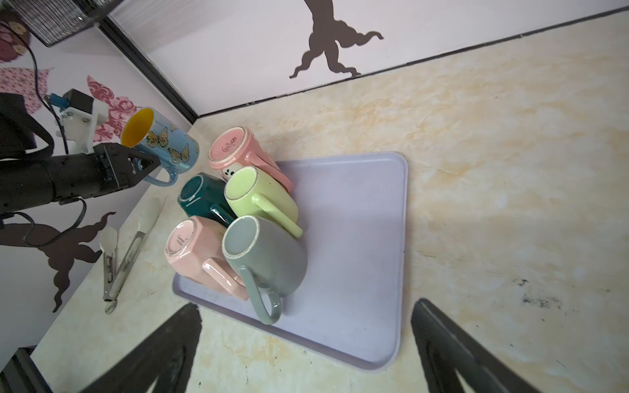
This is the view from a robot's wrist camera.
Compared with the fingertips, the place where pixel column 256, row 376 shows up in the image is lower.
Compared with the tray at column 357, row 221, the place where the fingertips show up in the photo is lower.
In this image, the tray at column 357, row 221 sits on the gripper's right.
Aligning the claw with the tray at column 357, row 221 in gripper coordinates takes 2.8 inches to the right and 3.8 inches down.
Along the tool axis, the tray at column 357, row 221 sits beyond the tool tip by 8.2 inches.
